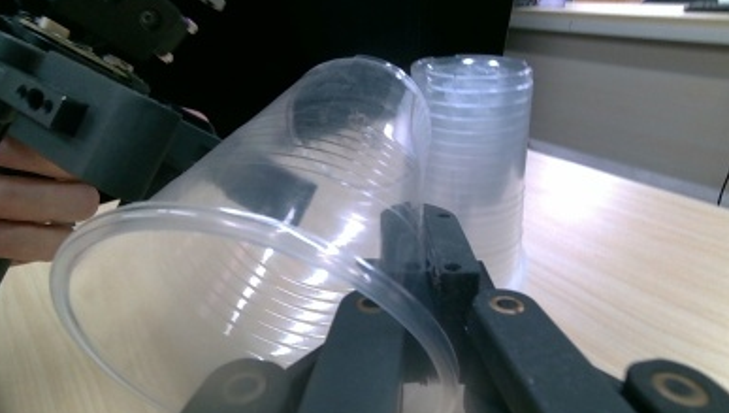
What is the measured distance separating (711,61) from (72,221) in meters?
1.594

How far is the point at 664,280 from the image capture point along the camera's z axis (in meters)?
0.317

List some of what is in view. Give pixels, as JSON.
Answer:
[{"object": "single clear plastic cup", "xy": [260, 221]}]

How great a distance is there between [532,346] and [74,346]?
33.6 centimetres

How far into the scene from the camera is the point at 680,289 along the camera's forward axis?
1.005 feet

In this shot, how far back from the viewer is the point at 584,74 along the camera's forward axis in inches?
58.93

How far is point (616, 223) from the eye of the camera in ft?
1.289

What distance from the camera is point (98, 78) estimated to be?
0.096 m

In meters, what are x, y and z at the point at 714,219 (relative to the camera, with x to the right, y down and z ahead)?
(0.348, 0.013, 0.391)

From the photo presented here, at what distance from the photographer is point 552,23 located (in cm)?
155.5

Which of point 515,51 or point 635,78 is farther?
point 515,51

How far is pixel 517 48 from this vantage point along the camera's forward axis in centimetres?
170.8

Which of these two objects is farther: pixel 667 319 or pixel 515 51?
pixel 515 51

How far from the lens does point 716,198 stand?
1.241m

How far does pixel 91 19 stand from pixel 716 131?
1.589 metres

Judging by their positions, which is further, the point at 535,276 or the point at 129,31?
the point at 535,276

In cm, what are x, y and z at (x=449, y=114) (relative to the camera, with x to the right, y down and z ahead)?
(3.5, -3.8, 16.6)

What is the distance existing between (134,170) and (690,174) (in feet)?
5.400
